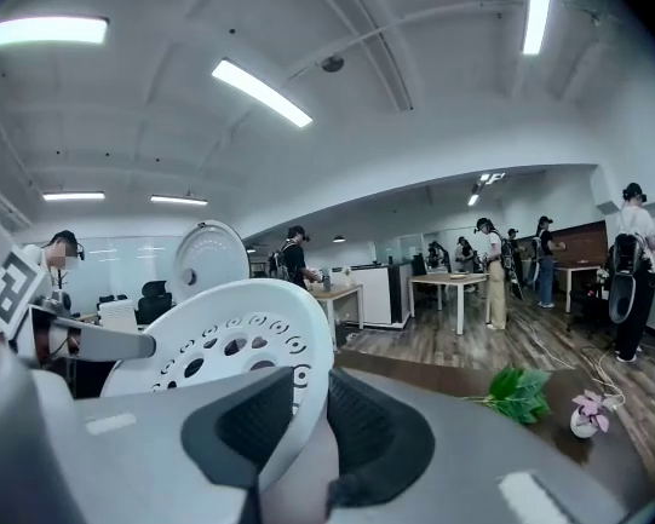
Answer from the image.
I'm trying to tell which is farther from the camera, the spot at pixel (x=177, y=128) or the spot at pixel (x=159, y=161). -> The spot at pixel (x=159, y=161).
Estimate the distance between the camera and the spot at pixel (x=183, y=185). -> 3.78m.
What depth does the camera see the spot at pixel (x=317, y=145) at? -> 3.15m.
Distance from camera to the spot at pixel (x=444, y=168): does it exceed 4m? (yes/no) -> No.
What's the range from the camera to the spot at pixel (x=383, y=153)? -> 2.58m.
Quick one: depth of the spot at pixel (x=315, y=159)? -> 3.21m.
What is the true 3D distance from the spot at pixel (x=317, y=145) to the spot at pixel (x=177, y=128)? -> 2.53m.
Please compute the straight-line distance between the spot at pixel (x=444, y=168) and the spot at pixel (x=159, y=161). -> 5.14m.
